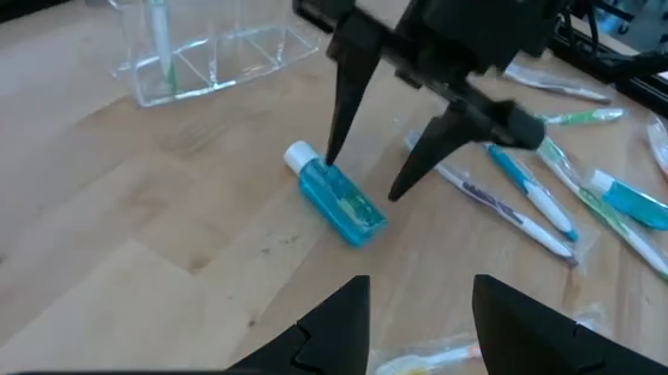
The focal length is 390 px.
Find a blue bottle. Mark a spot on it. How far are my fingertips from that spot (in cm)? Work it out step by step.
Where the fingertips would meet: pixel (420, 288), depth ≈ 11.0 cm
Blue bottle: pixel (337, 197), depth ≈ 27.6 cm
Ahead = object depth − fingertip depth = 27.6 − 11.0 = 16.6 cm
Right of the fingertips ≈ -4.3 cm
Down from the fingertips ≈ -3.5 cm
Straight-line distance = √(ahead² + right² + down²) = √(16.6² + (-4.3)² + (-3.5)²) = 17.5 cm
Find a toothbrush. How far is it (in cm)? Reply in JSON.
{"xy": [531, 188], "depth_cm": 35.7}
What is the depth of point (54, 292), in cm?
20.7
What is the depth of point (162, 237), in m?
0.24
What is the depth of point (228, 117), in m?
0.31
